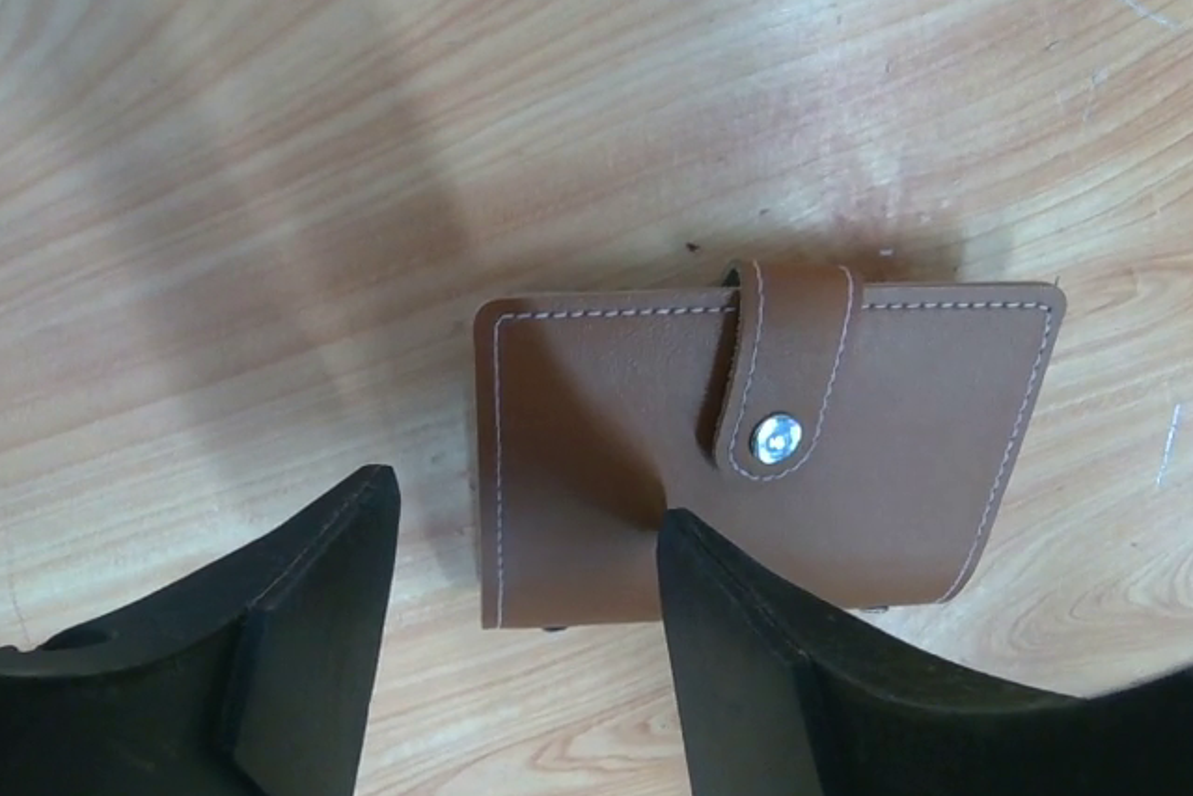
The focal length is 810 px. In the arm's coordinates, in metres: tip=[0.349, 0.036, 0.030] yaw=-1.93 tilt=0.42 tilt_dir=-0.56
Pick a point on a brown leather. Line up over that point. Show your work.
Brown leather: at (632, 381)
Where the gripper would land: (513, 512)
Error right in the image ≈ 0.021 m
Error up in the image ≈ 0.026 m
Image right, in the arm's axes = (cos(yaw), sin(yaw)) = (cos(-1.93), sin(-1.93)) = (-0.352, -0.936)
Image up, in the arm's axes = (-sin(yaw), cos(yaw)) = (0.936, -0.352)
Move = error right * image right + error up * image up = 0.021 * (-0.352, -0.936) + 0.026 * (0.936, -0.352) = (0.017, -0.029) m
Target = tip + move = (0.349, 0.036) + (0.017, -0.029) = (0.366, 0.007) m
Distance to move = sqrt(0.017^2 + (-0.029)^2) = 0.034 m
Already lined up (within 0.02 m)? 0.034 >= 0.02, so no
